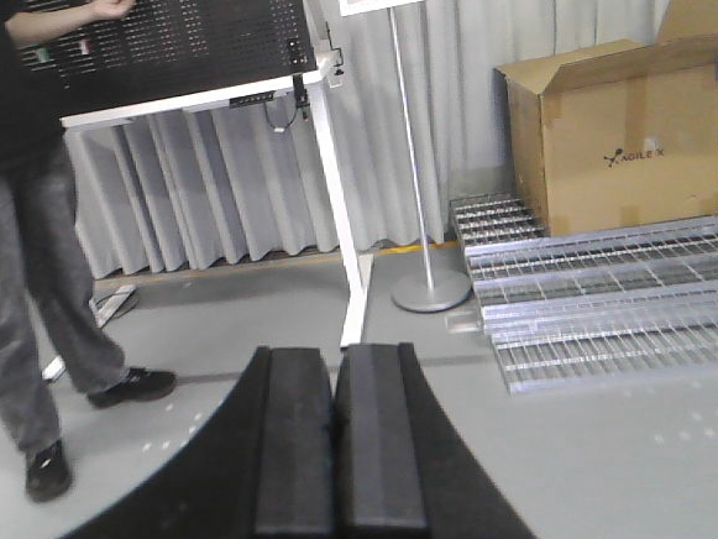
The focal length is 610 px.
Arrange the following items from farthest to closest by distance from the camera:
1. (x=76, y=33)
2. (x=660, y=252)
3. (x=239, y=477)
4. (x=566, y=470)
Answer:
(x=660, y=252)
(x=76, y=33)
(x=566, y=470)
(x=239, y=477)

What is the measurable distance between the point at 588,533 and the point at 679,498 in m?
0.199

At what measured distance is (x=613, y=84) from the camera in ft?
5.533

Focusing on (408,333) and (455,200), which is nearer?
(408,333)

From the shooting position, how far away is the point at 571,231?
1.883m

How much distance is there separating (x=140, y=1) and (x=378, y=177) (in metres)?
1.159

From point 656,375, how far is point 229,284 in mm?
1572

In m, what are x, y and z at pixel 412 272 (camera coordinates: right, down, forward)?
(0.201, 0.011, 2.320)

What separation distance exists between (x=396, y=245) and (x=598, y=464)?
135.9 centimetres

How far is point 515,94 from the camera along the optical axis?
2.040 meters

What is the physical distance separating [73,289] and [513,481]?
1178 mm

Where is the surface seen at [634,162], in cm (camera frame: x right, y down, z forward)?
(79.2, -31.0, 178.8)

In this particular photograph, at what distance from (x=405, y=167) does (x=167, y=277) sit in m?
1.141

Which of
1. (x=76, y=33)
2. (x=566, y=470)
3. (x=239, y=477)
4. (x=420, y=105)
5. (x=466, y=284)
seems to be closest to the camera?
(x=239, y=477)

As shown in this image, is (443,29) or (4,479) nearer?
(4,479)

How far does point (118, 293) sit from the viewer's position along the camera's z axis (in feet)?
8.396

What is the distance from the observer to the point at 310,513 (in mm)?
81

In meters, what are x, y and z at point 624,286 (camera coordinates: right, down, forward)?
(0.742, 0.044, 1.756)

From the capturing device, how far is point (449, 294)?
208.0 cm

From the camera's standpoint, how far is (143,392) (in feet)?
5.969

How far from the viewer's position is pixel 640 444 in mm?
1389

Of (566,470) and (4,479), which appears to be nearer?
(566,470)

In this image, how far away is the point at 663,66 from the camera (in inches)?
64.36
